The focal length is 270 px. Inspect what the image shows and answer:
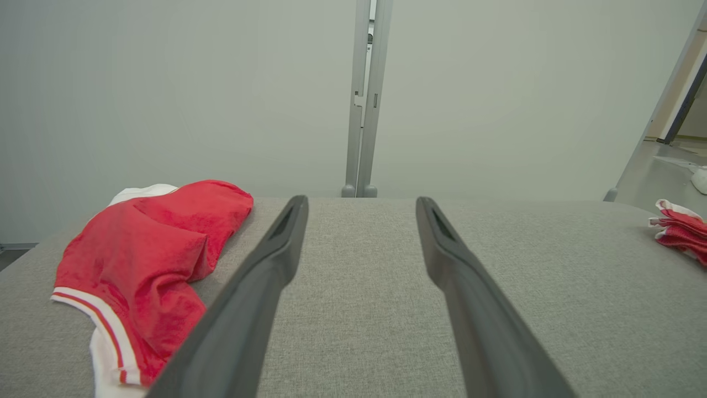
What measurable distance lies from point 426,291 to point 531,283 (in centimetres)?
12.5

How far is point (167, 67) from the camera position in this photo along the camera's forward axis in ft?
1.934

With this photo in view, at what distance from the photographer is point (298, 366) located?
20.3cm

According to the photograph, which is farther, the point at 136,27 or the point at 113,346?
the point at 136,27

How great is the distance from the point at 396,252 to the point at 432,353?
0.409ft

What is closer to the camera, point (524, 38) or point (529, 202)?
point (529, 202)

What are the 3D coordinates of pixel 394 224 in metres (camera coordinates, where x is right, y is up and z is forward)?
(0.060, -0.049, 0.387)

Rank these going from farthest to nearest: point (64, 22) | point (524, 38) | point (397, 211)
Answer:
point (524, 38) > point (64, 22) > point (397, 211)

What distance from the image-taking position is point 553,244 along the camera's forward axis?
0.371m

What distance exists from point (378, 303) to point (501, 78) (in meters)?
0.726

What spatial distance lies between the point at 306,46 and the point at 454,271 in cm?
66.5

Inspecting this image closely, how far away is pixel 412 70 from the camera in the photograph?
67.8cm

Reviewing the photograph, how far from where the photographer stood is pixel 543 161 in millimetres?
865

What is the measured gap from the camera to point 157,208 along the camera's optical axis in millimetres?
294

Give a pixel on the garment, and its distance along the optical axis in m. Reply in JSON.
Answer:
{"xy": [149, 249], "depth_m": 0.208}

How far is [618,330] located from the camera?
9.75 inches

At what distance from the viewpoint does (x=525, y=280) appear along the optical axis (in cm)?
29.9

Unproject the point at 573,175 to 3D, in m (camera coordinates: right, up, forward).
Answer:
(0.759, 0.050, 0.911)
